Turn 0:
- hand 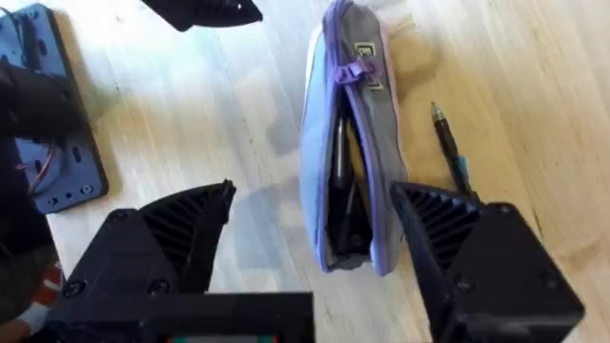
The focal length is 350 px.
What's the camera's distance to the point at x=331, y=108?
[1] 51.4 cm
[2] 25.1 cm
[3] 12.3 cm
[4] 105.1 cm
2
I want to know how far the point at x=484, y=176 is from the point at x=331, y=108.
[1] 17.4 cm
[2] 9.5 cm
1
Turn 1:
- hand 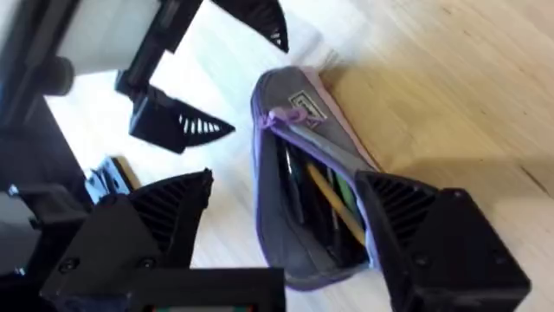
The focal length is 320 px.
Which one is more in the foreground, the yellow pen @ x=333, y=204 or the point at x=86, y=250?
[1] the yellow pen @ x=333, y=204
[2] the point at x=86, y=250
2
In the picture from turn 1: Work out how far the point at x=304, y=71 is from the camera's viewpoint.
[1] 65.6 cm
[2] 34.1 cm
2
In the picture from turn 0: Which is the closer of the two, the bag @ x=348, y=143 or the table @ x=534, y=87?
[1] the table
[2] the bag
2
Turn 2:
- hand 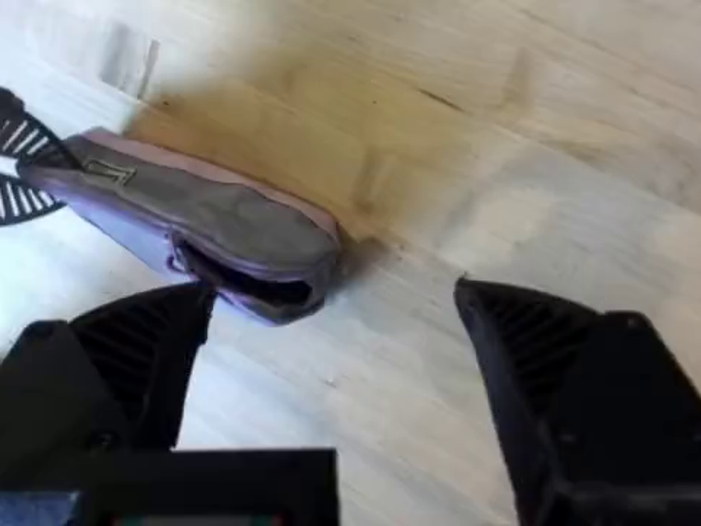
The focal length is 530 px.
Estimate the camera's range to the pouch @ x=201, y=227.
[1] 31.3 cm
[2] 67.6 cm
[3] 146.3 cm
1
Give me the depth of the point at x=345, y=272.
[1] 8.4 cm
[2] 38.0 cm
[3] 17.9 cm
2
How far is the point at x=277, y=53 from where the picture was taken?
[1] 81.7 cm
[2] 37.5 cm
2
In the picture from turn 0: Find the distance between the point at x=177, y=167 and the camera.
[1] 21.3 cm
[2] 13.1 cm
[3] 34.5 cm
3
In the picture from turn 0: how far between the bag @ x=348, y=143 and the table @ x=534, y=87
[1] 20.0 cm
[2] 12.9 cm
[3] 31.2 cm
1
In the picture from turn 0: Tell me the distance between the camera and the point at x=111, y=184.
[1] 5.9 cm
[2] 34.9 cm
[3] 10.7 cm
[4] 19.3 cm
2
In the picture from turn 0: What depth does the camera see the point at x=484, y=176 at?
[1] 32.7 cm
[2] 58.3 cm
1
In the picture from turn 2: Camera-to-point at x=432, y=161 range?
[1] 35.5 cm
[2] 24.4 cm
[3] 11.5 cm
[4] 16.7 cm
1
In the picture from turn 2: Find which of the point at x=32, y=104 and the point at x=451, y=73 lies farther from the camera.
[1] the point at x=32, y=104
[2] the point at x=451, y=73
1
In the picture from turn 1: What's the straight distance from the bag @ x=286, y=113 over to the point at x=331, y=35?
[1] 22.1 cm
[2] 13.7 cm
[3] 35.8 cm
2
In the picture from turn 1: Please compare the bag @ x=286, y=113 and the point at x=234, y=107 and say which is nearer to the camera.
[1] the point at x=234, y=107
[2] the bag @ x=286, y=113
2
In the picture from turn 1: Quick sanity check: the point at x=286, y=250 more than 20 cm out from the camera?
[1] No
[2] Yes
2
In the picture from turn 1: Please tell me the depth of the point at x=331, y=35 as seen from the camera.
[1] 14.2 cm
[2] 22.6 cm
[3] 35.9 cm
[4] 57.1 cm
3
